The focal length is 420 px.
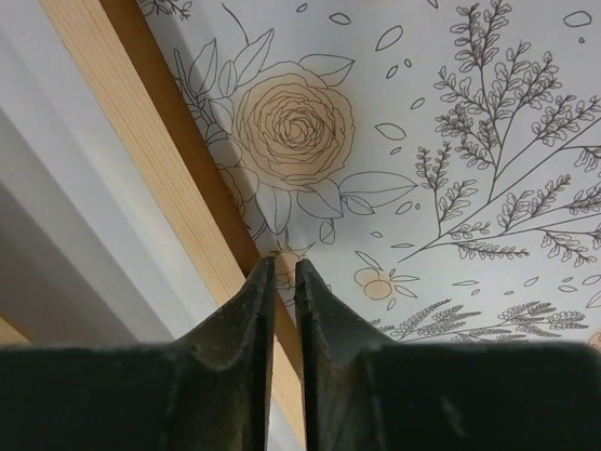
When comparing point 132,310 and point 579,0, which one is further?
point 132,310

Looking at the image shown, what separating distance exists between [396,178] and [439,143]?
0.02m

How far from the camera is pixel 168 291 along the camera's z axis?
175 mm

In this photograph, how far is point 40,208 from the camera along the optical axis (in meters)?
0.15

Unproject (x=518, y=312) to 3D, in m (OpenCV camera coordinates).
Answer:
(0.086, 0.034, 0.170)

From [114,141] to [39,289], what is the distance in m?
0.09

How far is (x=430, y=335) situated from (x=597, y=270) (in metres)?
0.07

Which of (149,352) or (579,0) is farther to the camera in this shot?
(579,0)

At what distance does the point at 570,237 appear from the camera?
0.492ft

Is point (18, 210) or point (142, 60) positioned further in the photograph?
point (18, 210)

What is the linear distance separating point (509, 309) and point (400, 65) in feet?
0.35

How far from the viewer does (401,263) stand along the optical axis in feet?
0.53

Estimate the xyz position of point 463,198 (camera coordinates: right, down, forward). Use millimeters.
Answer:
(55, -9, 145)

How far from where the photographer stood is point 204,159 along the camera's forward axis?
0.14 m

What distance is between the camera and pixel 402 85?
126mm

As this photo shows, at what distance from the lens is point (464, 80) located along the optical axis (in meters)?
0.12

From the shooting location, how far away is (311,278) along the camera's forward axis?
122mm

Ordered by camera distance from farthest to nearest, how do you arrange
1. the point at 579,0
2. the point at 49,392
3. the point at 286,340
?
1. the point at 286,340
2. the point at 579,0
3. the point at 49,392

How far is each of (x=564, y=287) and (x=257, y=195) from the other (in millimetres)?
121

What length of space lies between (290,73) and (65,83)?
0.07 metres

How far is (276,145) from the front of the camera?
139 mm

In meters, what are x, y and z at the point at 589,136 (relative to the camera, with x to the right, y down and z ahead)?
(0.089, -0.027, 0.131)

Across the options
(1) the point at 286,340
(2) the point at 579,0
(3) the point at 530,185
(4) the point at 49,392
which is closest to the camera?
(4) the point at 49,392
